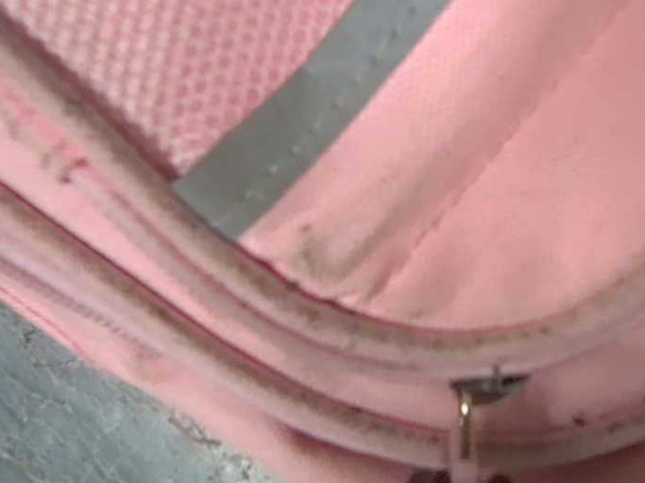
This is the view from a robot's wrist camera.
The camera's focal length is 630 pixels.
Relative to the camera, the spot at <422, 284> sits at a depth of 8.6 centimeters.
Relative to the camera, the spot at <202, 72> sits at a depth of 7.7 centimeters.
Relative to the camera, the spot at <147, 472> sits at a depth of 18.7 centimeters.
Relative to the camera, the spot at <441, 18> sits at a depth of 7.5 centimeters.
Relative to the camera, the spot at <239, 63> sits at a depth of 7.7 centimeters.
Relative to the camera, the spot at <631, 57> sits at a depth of 7.9 centimeters.
